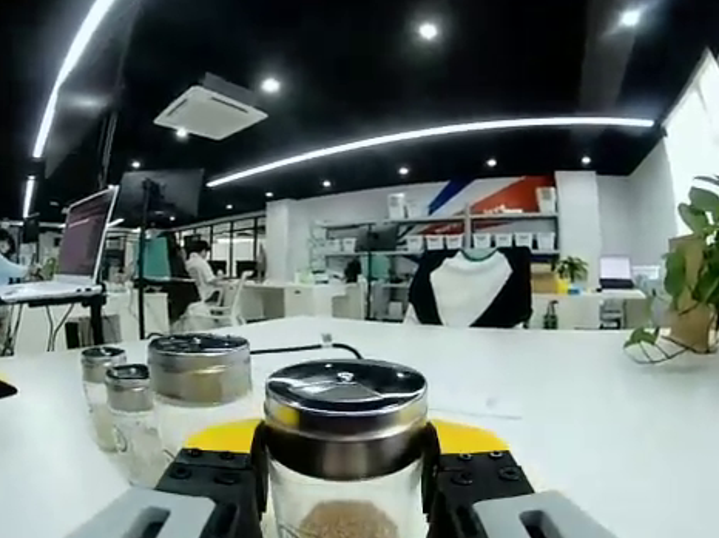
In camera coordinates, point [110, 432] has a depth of 0.19 m.
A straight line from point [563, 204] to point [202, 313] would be 4.83 m long.
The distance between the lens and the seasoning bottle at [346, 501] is 0.08 m.
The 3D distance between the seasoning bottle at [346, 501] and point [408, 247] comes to 5.35 m.
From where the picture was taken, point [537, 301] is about 2.35 m away.
